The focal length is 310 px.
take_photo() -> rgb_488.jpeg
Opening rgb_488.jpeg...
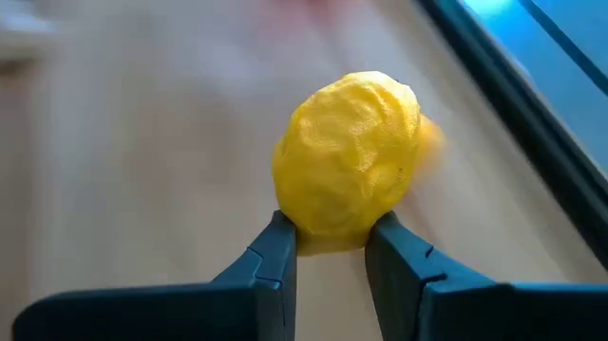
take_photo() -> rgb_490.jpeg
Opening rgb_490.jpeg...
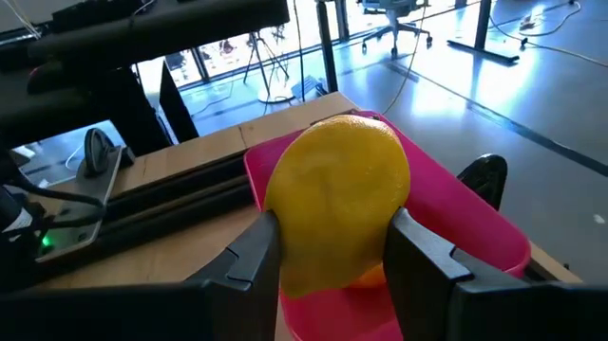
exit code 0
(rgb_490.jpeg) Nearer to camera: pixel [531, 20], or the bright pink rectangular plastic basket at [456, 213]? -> the bright pink rectangular plastic basket at [456, 213]
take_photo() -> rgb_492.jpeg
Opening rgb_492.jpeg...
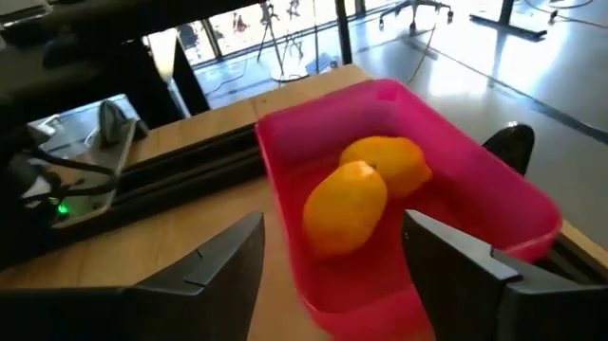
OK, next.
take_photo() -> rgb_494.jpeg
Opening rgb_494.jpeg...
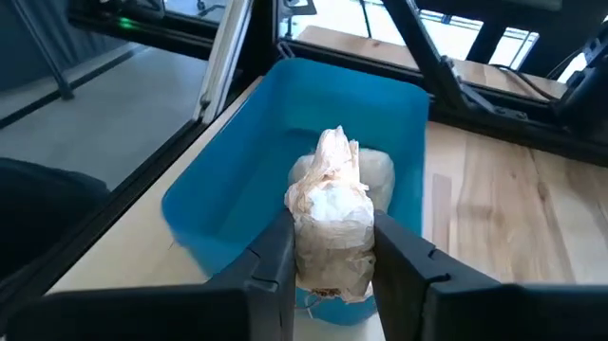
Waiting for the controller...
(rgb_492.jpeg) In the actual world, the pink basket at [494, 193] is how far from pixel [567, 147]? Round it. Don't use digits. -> one hundred sixty-eight centimetres
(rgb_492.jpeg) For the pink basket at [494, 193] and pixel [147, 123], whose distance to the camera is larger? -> pixel [147, 123]
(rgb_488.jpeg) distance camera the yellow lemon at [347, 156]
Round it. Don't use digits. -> nine centimetres
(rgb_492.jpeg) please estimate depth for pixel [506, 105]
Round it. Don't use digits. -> one hundred seventy-eight centimetres
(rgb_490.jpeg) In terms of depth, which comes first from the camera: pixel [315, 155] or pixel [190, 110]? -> pixel [315, 155]
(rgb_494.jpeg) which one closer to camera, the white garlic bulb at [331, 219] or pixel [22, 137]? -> the white garlic bulb at [331, 219]
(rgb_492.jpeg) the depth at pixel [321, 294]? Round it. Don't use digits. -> twenty centimetres
